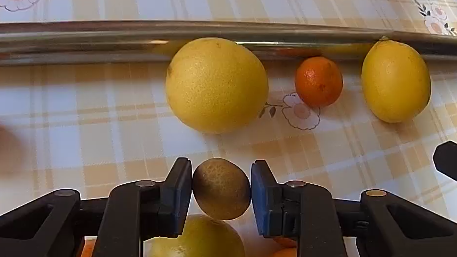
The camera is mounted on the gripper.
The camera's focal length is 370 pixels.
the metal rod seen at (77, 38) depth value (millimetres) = 206
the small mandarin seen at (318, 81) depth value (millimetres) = 243
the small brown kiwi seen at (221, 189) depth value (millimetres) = 137
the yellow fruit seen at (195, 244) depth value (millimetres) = 150
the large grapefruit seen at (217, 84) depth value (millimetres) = 192
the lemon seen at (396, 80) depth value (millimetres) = 241
